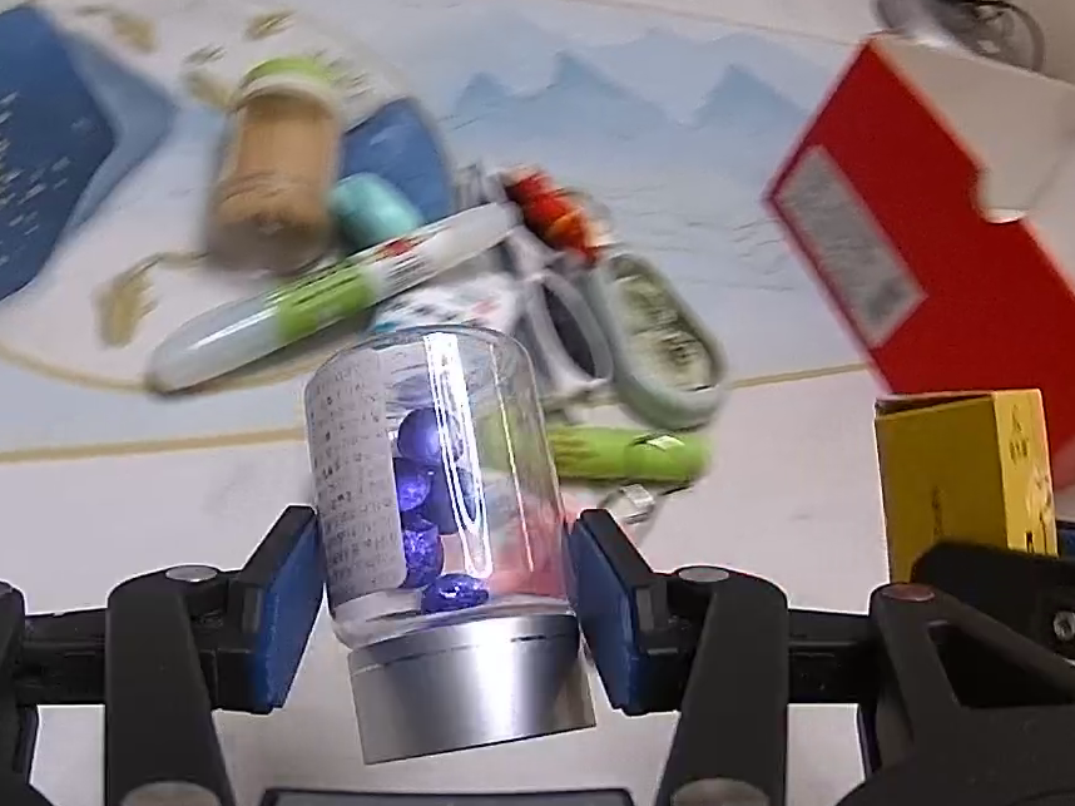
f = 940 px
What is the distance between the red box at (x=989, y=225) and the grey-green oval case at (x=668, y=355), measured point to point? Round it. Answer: About 15 cm, straight-line.
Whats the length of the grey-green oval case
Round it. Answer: Around 8 cm, longest side.
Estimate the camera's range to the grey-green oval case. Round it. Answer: It's roughly 36 cm from the lens.
